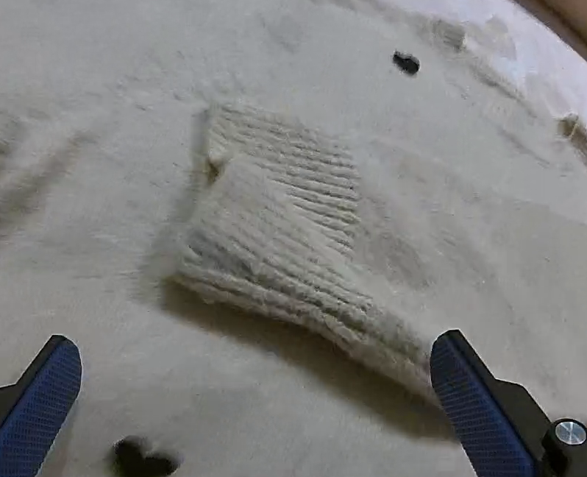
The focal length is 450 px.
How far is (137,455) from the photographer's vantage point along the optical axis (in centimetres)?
12.4

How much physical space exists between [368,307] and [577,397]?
0.563ft

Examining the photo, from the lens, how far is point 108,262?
150 mm

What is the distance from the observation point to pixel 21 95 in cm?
15.8

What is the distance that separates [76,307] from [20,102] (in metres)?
0.090

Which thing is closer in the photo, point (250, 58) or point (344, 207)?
point (344, 207)

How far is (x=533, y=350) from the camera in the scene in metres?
0.219

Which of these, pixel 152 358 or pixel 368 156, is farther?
pixel 368 156

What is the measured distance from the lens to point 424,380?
161mm

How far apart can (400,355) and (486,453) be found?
78 mm

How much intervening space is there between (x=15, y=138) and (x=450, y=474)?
0.228m

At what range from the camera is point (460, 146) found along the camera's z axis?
0.869ft

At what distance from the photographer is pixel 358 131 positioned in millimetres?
228

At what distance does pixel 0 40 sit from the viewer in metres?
0.161

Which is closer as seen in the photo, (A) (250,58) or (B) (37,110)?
(B) (37,110)

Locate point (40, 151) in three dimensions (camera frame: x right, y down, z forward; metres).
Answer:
(-0.098, -0.033, 0.153)

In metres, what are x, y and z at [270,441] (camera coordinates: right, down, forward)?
(-0.007, 0.071, 0.147)

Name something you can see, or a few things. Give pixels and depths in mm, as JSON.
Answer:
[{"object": "cream knit sweater", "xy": [79, 325], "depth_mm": 137}]
